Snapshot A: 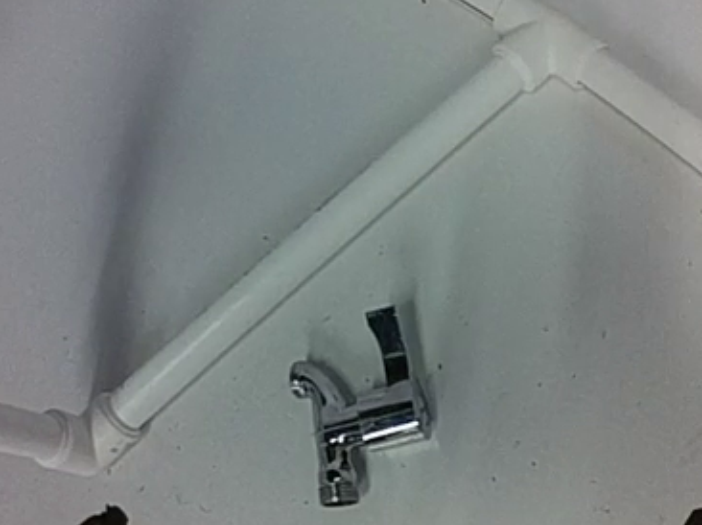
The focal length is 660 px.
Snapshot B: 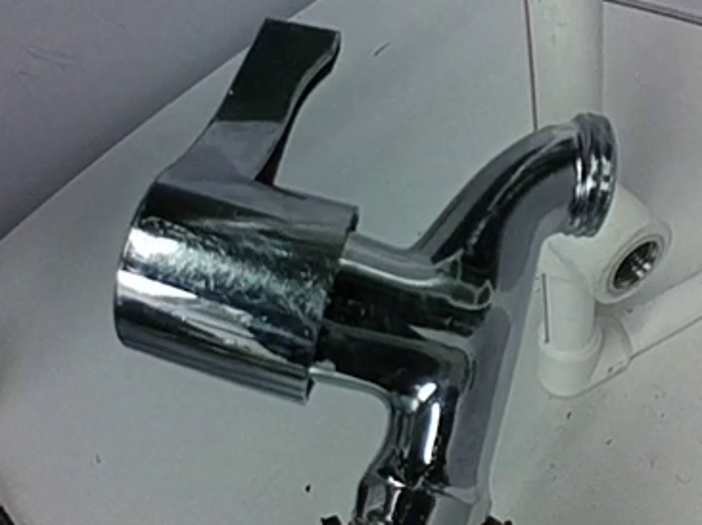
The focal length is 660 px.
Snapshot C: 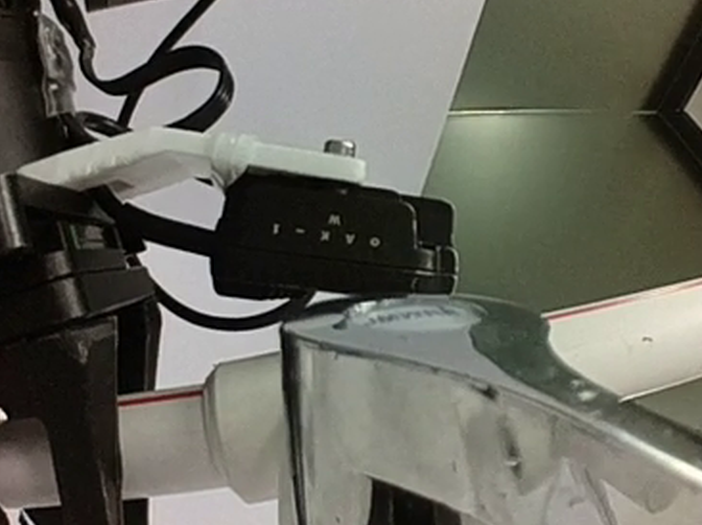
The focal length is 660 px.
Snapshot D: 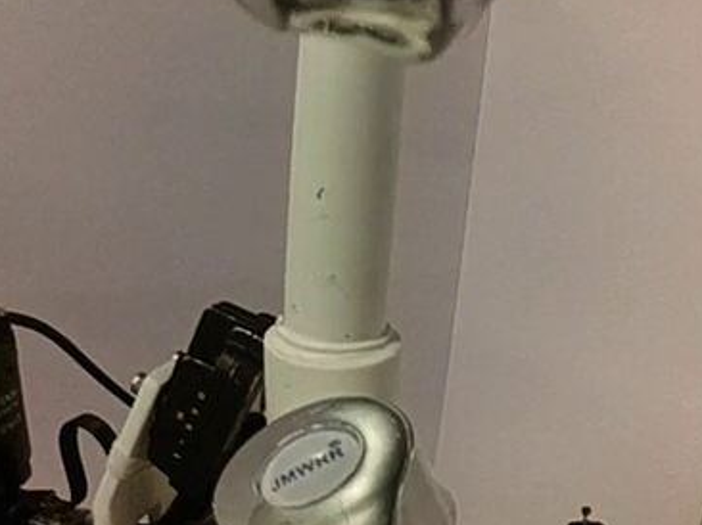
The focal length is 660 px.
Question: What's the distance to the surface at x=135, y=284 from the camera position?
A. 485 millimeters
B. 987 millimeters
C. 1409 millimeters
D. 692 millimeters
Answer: D

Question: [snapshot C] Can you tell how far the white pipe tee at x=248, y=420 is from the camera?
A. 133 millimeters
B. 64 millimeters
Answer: A

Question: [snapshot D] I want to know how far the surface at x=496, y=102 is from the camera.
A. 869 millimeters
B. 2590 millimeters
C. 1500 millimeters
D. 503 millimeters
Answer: A

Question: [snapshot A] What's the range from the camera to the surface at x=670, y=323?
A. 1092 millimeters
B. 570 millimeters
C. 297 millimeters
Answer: C

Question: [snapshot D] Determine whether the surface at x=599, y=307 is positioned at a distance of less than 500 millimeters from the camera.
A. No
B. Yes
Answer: A

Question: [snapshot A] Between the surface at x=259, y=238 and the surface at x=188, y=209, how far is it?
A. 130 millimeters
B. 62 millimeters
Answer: B

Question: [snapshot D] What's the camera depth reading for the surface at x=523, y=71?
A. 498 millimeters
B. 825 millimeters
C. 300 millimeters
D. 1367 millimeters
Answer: B

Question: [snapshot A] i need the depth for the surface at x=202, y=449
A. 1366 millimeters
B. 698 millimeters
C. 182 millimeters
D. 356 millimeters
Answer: D

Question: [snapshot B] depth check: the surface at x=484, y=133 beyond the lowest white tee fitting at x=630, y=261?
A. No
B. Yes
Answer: B

